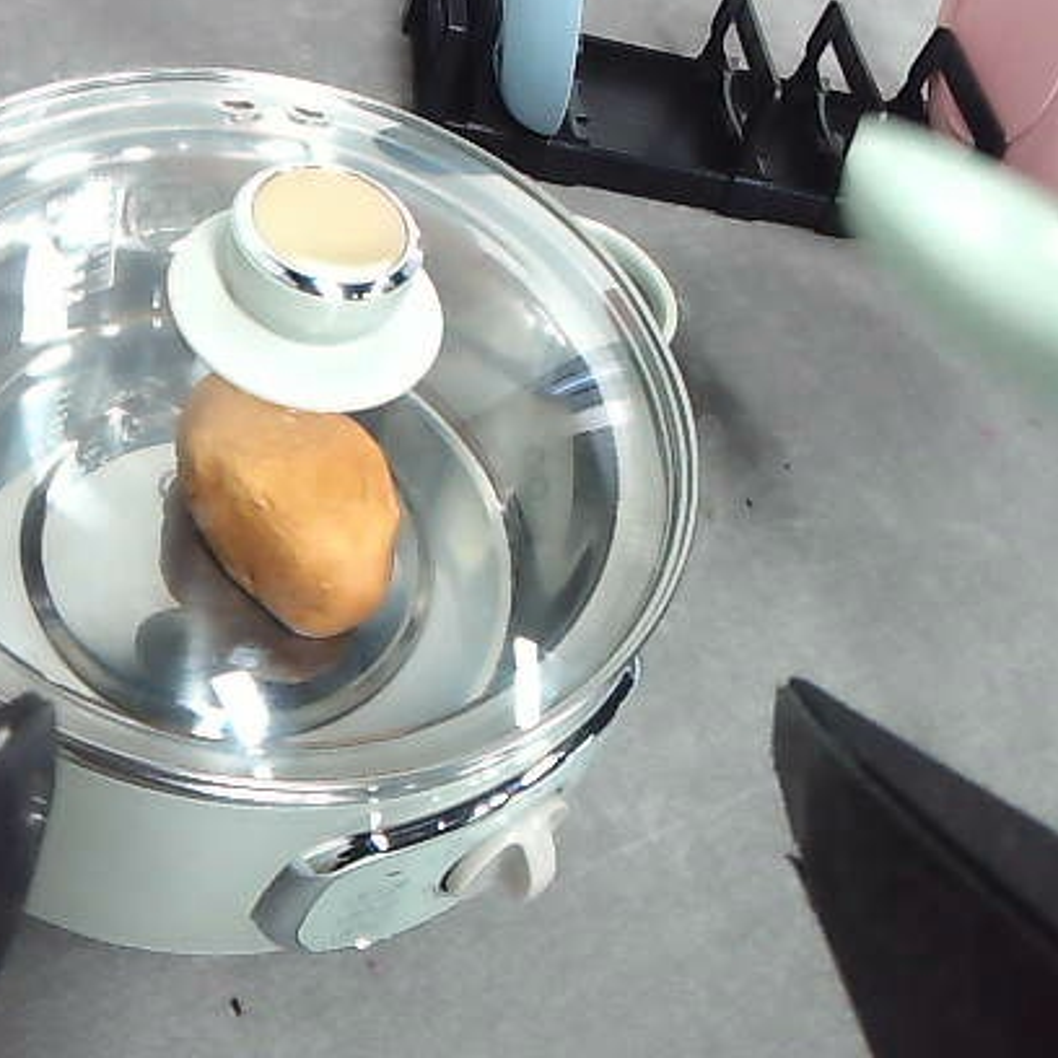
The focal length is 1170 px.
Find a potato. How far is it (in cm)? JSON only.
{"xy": [291, 501], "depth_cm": 34.9}
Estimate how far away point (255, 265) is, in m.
0.275
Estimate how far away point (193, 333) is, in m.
0.286
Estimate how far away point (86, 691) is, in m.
0.359
